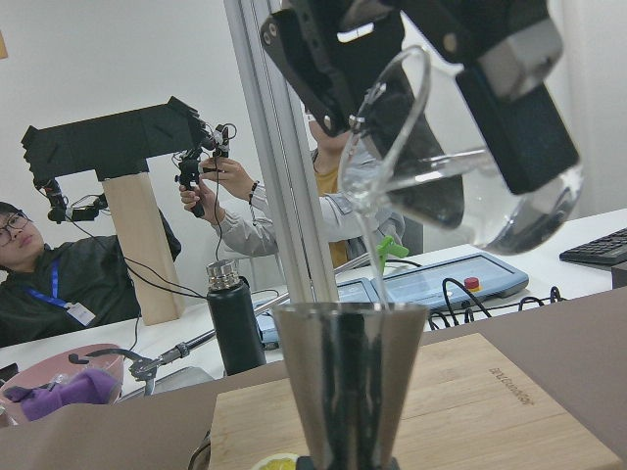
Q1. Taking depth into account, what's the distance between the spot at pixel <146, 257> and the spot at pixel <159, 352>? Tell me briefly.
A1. Best guess: 0.278 metres.

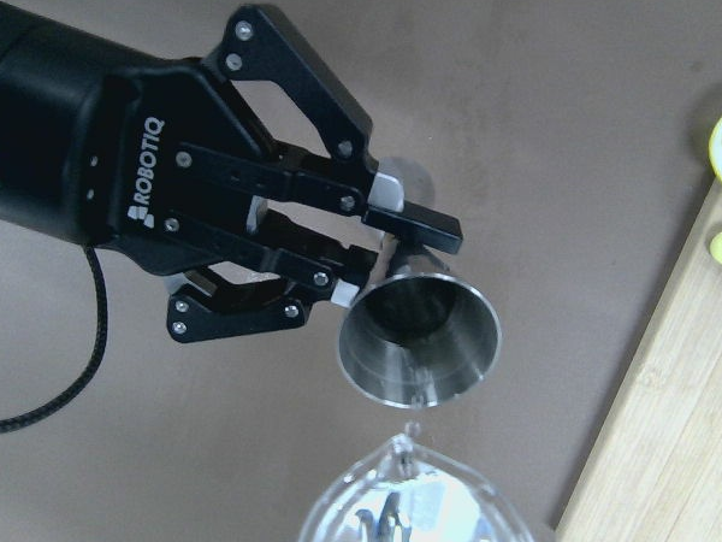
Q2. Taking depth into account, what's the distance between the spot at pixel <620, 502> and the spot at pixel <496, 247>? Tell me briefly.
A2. Best guess: 0.197 metres.

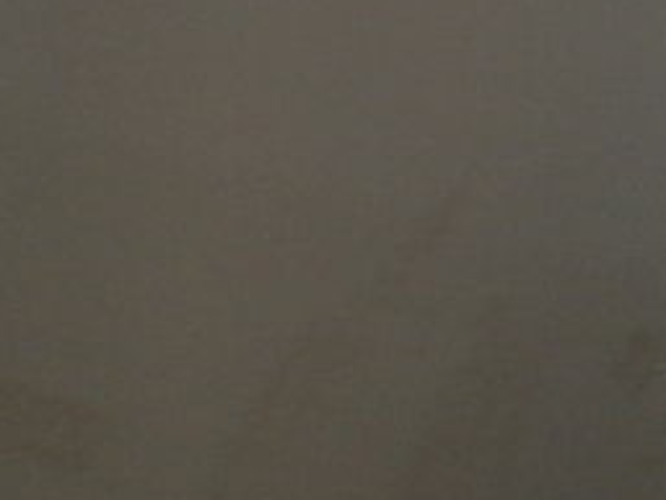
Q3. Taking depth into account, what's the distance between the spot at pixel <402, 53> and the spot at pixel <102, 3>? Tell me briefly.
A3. Best guess: 0.104 metres.

